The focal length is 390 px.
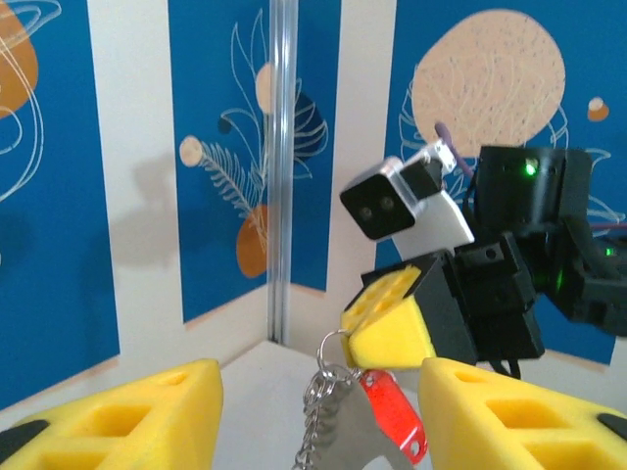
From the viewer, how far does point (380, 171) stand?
22.9cm

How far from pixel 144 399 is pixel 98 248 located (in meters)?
0.54

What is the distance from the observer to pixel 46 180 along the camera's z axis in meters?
0.47

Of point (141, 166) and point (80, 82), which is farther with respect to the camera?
point (141, 166)

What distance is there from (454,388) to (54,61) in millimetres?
565

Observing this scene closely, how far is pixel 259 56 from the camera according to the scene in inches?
30.35

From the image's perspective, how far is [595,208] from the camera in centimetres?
59.6

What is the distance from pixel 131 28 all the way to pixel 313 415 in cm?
57.0

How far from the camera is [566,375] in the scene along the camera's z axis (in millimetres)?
656

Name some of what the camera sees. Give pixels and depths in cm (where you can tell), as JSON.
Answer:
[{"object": "key", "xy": [392, 416], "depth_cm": 18.0}, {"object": "short chain", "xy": [312, 426]}, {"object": "small round ring", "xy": [331, 349]}]

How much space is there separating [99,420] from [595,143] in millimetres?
716

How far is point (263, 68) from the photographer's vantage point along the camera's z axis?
2.577ft

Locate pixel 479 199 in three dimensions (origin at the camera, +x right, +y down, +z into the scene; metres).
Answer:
(0.121, -0.026, 0.280)

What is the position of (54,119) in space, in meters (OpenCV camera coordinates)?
(-0.318, -0.140, 0.467)

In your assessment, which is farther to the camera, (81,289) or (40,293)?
(81,289)

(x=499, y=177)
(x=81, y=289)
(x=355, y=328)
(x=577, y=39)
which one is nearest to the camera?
(x=355, y=328)

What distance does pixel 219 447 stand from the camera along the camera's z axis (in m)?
0.58

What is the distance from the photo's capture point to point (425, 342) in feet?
0.59
